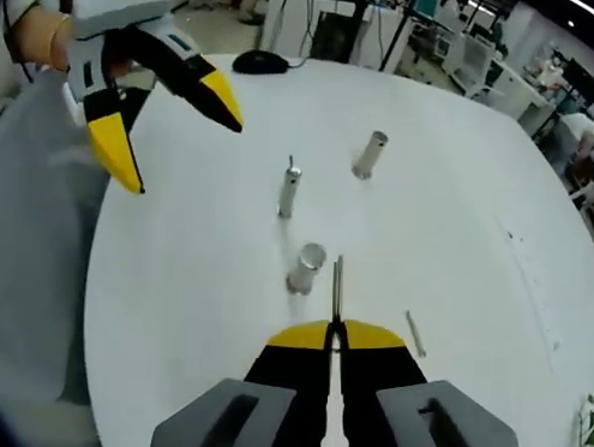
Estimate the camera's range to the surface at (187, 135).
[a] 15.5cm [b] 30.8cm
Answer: [b] 30.8cm
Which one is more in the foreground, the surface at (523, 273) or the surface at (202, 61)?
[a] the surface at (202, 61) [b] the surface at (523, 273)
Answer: [a] the surface at (202, 61)
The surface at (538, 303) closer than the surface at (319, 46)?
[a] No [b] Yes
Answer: [b] Yes
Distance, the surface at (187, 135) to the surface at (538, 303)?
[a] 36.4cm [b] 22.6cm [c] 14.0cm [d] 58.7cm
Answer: [d] 58.7cm
